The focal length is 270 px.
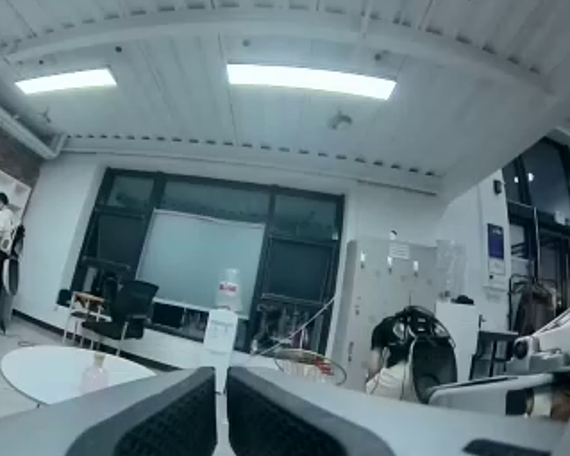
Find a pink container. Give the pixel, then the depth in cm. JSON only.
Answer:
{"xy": [93, 378], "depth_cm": 50.5}

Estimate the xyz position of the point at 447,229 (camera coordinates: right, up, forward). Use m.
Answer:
(2.029, -0.015, 3.270)

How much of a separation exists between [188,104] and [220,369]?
2.718m

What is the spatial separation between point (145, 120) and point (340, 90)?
2295 millimetres

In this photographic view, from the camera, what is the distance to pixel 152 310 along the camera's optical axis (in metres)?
3.016

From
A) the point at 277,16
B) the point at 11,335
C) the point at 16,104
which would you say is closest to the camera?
the point at 277,16

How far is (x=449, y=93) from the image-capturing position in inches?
82.00

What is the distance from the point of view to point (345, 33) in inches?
60.35

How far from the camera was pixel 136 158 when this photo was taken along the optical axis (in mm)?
3228

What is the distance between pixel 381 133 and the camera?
2.757 meters

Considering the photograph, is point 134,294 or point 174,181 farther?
point 174,181

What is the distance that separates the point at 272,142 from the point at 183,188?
1.416m

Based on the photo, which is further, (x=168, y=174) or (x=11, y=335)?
(x=168, y=174)

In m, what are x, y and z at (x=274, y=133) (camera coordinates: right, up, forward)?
(-0.096, 1.064, 2.966)

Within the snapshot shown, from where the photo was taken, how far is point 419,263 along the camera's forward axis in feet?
8.799

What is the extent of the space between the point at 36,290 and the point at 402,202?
489.7 centimetres

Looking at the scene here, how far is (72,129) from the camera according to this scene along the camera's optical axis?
295.2cm

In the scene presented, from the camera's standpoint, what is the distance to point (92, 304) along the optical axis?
259.9 cm
